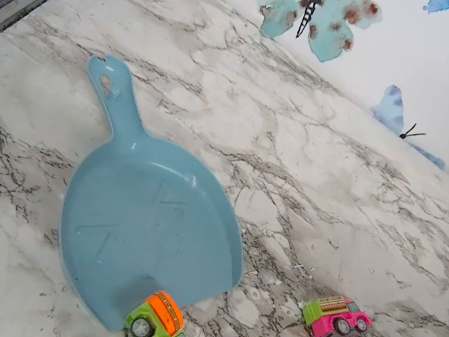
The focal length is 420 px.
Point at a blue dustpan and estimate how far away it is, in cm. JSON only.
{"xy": [150, 234], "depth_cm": 33.5}
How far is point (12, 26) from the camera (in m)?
0.373
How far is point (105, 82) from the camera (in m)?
0.333
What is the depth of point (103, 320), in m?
0.282
